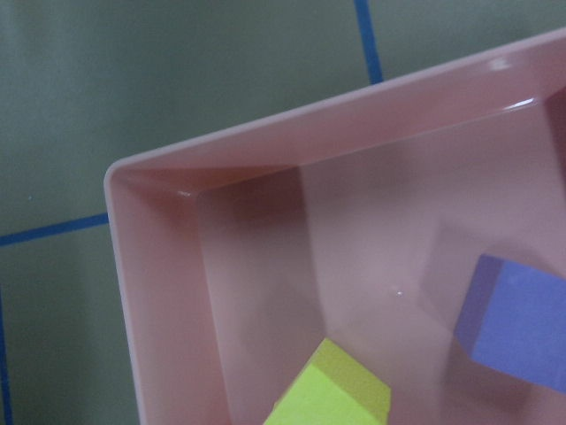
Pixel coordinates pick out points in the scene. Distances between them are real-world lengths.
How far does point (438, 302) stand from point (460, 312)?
0.057ft

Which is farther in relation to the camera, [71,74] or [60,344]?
[71,74]

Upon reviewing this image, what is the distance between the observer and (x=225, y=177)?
1.124 ft

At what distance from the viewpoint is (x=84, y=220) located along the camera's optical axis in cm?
40.2

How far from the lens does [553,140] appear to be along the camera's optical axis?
1.018 ft

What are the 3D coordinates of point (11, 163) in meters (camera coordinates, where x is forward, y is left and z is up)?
(0.421, 0.281, 0.049)

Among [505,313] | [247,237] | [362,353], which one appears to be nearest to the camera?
[505,313]

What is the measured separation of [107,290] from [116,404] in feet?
0.34

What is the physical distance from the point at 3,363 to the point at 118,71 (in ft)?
1.01

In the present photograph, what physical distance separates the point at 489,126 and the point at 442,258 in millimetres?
110

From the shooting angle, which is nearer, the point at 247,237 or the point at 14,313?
the point at 247,237

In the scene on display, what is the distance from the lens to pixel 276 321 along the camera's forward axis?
34.7cm

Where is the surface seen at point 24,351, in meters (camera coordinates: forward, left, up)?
(0.392, 0.250, -0.135)

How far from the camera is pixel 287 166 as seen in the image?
344 millimetres

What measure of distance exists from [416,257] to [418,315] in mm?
46

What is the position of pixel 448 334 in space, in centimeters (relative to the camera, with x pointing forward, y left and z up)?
(31.9, -13.0, -9.6)

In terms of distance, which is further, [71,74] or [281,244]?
[71,74]

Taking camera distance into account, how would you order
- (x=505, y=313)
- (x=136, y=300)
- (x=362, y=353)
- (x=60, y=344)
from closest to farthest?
(x=505, y=313)
(x=136, y=300)
(x=362, y=353)
(x=60, y=344)

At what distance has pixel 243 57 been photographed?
1.303 ft

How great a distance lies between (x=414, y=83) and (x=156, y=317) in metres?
0.23

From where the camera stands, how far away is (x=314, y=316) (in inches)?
13.41

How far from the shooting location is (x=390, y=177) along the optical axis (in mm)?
333

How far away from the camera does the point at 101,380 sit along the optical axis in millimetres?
380
